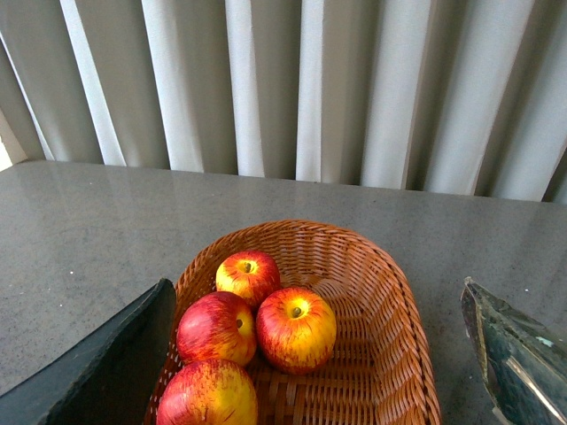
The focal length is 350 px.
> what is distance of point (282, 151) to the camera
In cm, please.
71 centimeters.
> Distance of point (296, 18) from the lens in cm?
58 centimeters.
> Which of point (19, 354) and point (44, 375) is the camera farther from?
Point (19, 354).
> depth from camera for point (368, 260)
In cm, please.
40 centimeters.
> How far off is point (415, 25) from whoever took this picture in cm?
52 centimeters.
